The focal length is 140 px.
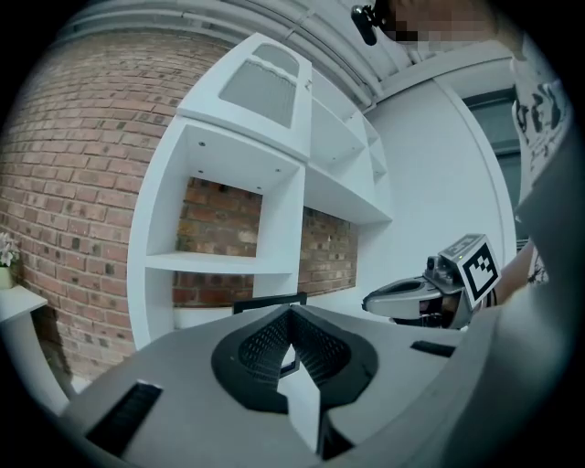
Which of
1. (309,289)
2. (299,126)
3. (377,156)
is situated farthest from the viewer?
(377,156)

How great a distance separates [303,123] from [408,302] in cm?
42.8

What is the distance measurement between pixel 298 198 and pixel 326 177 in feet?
0.460

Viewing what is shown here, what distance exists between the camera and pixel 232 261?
240 millimetres

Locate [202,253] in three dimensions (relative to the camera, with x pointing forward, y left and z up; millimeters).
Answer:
(420, 302, -70)

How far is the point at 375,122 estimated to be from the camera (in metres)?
1.095

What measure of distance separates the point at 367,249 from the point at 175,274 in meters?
0.986

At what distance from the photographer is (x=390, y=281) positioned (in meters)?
0.676

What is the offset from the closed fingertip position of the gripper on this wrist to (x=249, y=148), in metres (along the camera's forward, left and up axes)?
(0.142, 0.093, 0.227)

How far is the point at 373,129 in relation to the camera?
73.7 centimetres

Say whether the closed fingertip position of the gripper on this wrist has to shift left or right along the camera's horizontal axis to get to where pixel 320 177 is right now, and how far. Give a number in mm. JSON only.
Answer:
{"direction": "right", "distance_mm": 75}

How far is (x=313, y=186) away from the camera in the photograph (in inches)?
17.08

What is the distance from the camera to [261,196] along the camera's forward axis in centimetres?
58.5

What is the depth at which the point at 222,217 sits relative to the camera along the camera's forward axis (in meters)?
0.487

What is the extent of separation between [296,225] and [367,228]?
2.403 feet

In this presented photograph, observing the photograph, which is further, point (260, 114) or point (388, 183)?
point (388, 183)

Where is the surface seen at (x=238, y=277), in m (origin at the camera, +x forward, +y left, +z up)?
(0.506, 0.208, -0.174)

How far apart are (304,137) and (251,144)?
143 millimetres

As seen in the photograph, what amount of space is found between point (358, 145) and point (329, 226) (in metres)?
0.481

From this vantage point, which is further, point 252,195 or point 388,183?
point 388,183

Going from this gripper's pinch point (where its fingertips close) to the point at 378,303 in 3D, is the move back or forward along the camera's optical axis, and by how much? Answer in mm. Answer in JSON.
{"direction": "forward", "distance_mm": 44}

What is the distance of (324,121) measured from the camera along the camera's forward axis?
18.75 inches

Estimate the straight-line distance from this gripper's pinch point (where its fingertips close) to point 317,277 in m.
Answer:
0.687

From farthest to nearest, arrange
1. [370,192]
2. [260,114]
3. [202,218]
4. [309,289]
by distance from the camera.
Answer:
[309,289] > [370,192] > [202,218] > [260,114]

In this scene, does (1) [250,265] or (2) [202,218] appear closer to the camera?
(1) [250,265]

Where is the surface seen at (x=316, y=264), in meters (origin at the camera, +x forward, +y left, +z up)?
(0.755, -0.140, -0.178)

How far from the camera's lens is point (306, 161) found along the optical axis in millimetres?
314
